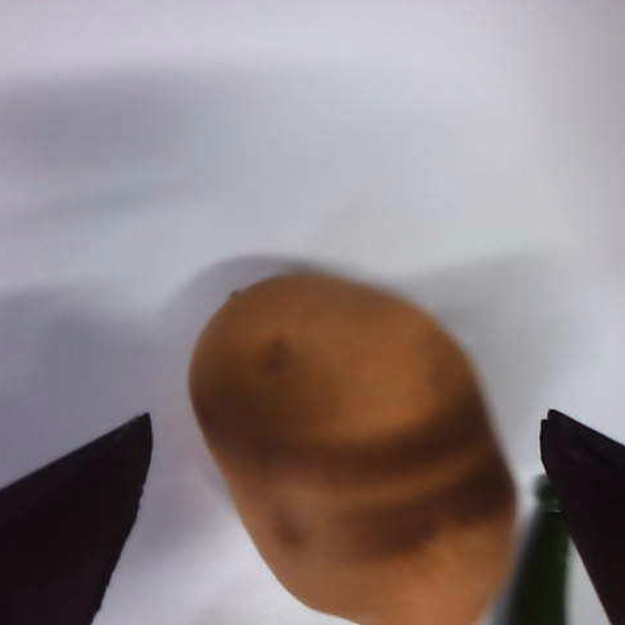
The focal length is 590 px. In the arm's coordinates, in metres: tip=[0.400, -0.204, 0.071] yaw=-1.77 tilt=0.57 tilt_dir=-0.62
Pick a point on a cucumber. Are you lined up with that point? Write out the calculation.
Cucumber: pixel (542, 560)
Where the gripper would land: (349, 432)
Gap right in the picture ≈ 0.024 m
Gap up in the picture ≈ -0.020 m
Picture right, in the arm's axes = (cos(yaw), sin(yaw)) = (cos(-1.77), sin(-1.77)) = (-0.198, -0.980)
Picture up, in the arm's axes = (-sin(yaw), cos(yaw)) = (0.980, -0.198)
Move = gap right × picture right + gap up × picture up = 0.024 × (-0.198, -0.980) + (-0.020) × (0.980, -0.198) = (-0.024, -0.020) m
New position = tip + move = (0.400, -0.204) + (-0.024, -0.020) = (0.376, -0.224) m
Length of the move = √((-0.024)² + (-0.020)²) = 0.031 m
Lined up (within 0.02 m)? 0.031 ≥ 0.02, so no
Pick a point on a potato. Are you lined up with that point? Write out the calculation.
Potato: pixel (353, 449)
Where the gripper would land: (349, 432)
Gap right in the picture ≈ -0.002 m
Gap up in the picture ≈ -0.002 m
Picture right, in the arm's axes = (cos(yaw), sin(yaw)) = (cos(-1.77), sin(-1.77)) = (-0.198, -0.980)
Picture up, in the arm's axes = (-sin(yaw), cos(yaw)) = (0.980, -0.198)
Move = gap right × picture right + gap up × picture up = -0.002 × (-0.198, -0.980) + (-0.002) × (0.980, -0.198) = (-0.002, 0.002) m
New position = tip + move = (0.400, -0.204) + (-0.002, 0.002) = (0.398, -0.202) m
Length of the move = √((-0.002)² + 0.002²) = 0.003 m
Lined up (within 0.02 m)? 0.003 < 0.02, so yes
